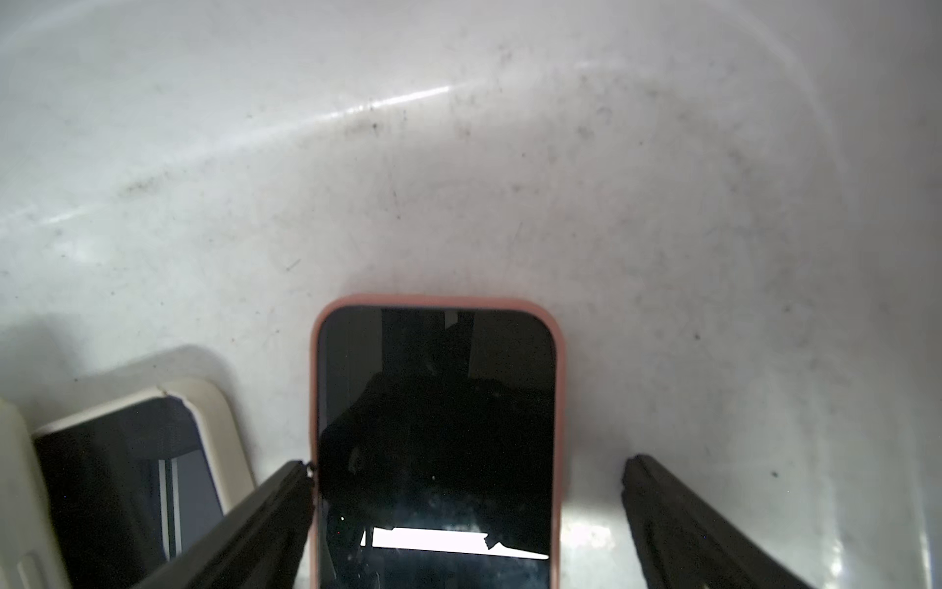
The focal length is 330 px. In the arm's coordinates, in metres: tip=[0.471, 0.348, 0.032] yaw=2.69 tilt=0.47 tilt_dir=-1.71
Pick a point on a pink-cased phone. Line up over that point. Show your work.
Pink-cased phone: at (435, 407)
Spot straight below the gripper: (468, 477)
Offset right in the image ≈ -0.010 m
Offset up in the image ≈ 0.020 m
Image right, in the arm's axes = (cos(yaw), sin(yaw)) = (cos(2.69), sin(2.69)) = (-0.900, 0.436)
Image up, in the arm's axes = (-sin(yaw), cos(yaw)) = (-0.436, -0.900)
Move = offset right * image right + offset up * image up = -0.010 * (-0.900, 0.436) + 0.020 * (-0.436, -0.900) = (0.000, -0.022) m
Target = tip + move = (0.471, 0.348) + (0.000, -0.022) = (0.471, 0.326) m
Length of the move = sqrt(0.000^2 + (-0.022)^2) = 0.022 m
Lined up already (within 0.02 m)? 0.022 >= 0.02, so no
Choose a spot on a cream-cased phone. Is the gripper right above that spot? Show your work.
Cream-cased phone: at (127, 458)
Spot straight below the gripper: (468, 477)
Offset right in the image ≈ -0.112 m
Offset up in the image ≈ -0.002 m
Image right, in the arm's axes = (cos(yaw), sin(yaw)) = (cos(2.69), sin(2.69)) = (-0.900, 0.436)
Image up, in the arm's axes = (-sin(yaw), cos(yaw)) = (-0.436, -0.900)
Move = offset right * image right + offset up * image up = -0.112 * (-0.900, 0.436) + (-0.002) * (-0.436, -0.900) = (0.102, -0.047) m
Target = tip + move = (0.471, 0.348) + (0.102, -0.047) = (0.573, 0.301) m
Length of the move = sqrt(0.102^2 + (-0.047)^2) = 0.112 m
Lined up (within 0.02 m)? 0.112 >= 0.02, so no
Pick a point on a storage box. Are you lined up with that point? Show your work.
Storage box: at (510, 152)
Spot straight below the gripper: (468, 477)
Offset right in the image ≈ 0.011 m
Offset up in the image ≈ 0.088 m
Image right, in the arm's axes = (cos(yaw), sin(yaw)) = (cos(2.69), sin(2.69)) = (-0.900, 0.436)
Image up, in the arm's axes = (-sin(yaw), cos(yaw)) = (-0.436, -0.900)
Move = offset right * image right + offset up * image up = 0.011 * (-0.900, 0.436) + 0.088 * (-0.436, -0.900) = (-0.048, -0.074) m
Target = tip + move = (0.471, 0.348) + (-0.048, -0.074) = (0.423, 0.274) m
Length of the move = sqrt((-0.048)^2 + (-0.074)^2) = 0.088 m
Lined up (within 0.02 m)? 0.088 >= 0.02, so no
